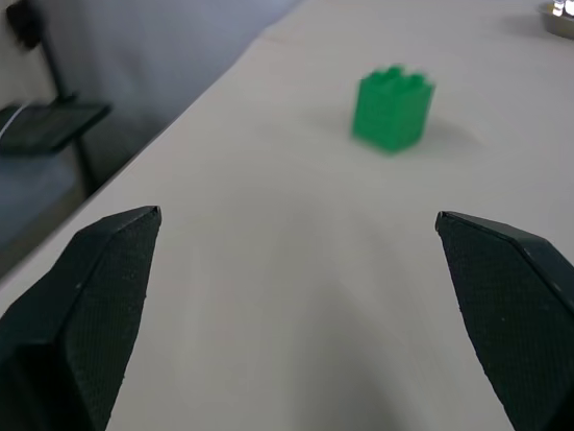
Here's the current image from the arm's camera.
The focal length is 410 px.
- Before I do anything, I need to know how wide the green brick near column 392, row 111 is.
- 0.047 metres
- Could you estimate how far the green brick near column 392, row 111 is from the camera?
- 0.252 metres.
